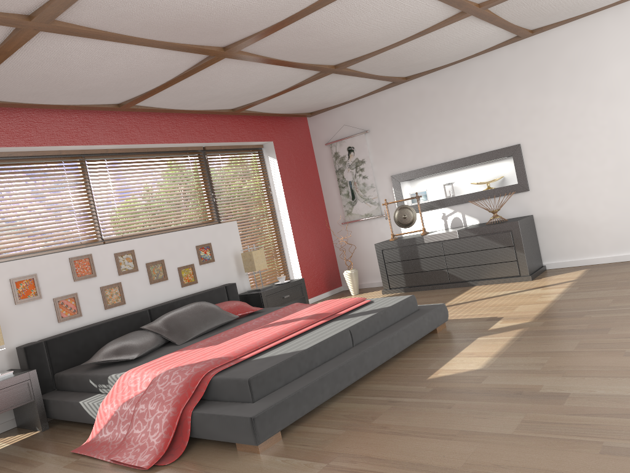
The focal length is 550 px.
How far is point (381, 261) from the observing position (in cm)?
643

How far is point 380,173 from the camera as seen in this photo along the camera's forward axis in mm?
6894

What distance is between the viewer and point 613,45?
517cm

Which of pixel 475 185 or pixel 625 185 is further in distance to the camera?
pixel 475 185

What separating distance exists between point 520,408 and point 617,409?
0.39 m

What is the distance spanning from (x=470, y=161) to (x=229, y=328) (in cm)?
339

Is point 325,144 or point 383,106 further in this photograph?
point 325,144

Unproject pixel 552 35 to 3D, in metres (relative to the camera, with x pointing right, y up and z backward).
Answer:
(2.38, 2.01, -5.47)

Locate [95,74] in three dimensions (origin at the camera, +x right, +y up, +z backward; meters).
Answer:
(-1.52, 1.12, -3.77)

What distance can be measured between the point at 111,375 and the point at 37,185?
2.06 metres

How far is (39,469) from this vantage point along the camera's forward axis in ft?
9.86

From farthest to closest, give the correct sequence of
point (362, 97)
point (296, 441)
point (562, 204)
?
point (362, 97)
point (562, 204)
point (296, 441)

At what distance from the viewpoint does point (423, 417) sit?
2.60 metres

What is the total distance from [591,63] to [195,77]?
12.4 feet

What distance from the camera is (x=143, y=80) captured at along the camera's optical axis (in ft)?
13.6

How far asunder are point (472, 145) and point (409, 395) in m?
3.91

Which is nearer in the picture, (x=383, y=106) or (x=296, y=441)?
(x=296, y=441)

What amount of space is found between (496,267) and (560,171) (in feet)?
3.91

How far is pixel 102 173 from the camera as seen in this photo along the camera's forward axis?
5.22 m

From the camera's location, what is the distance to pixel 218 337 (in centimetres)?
395

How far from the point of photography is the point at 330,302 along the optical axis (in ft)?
14.3

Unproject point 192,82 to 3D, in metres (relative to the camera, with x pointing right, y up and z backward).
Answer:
(-1.02, 1.28, -4.54)

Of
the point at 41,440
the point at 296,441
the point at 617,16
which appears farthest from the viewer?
the point at 617,16
